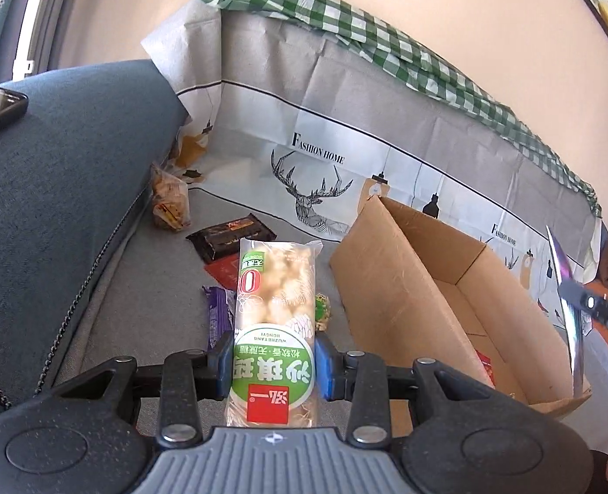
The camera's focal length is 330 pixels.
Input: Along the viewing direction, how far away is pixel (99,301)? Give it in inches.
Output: That's 10.0 in.
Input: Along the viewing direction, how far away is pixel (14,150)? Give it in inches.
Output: That's 5.0 in.
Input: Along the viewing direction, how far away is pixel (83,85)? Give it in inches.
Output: That's 9.0 in.
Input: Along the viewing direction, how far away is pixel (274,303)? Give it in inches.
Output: That's 5.8 in.
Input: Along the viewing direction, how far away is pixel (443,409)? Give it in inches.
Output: That's 2.6 in.
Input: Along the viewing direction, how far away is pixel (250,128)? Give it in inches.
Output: That's 23.7 in.
